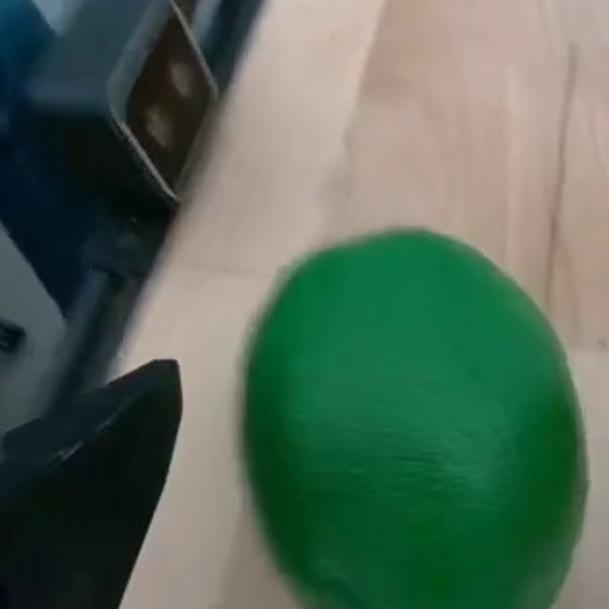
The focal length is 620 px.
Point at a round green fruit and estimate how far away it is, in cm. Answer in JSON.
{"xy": [417, 454], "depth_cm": 9.5}
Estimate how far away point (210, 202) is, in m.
0.192
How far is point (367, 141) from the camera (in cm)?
19.9
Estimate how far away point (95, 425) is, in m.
0.078
